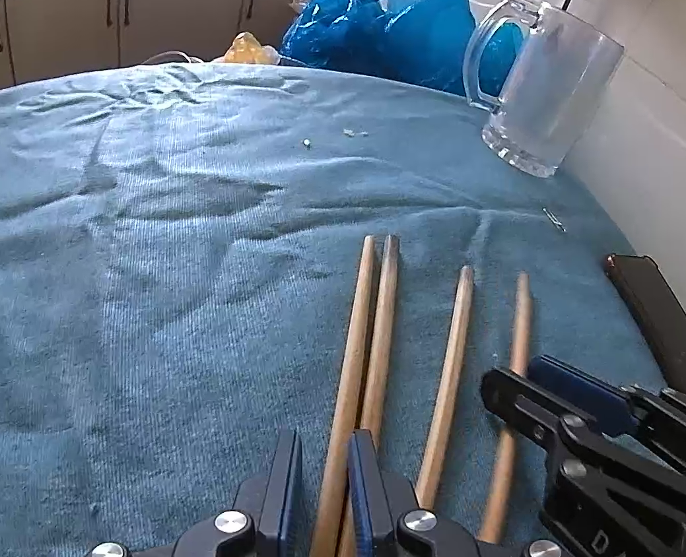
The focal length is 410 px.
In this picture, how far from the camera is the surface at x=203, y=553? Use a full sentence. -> The range from the camera to the surface at x=203, y=553 is 60 millimetres.
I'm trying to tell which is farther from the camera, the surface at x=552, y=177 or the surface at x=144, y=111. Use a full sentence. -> Comparing the surface at x=552, y=177 with the surface at x=144, y=111, the object at greater depth is the surface at x=552, y=177.
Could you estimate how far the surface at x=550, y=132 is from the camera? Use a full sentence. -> From the look of it, the surface at x=550, y=132 is 310 millimetres from the camera.
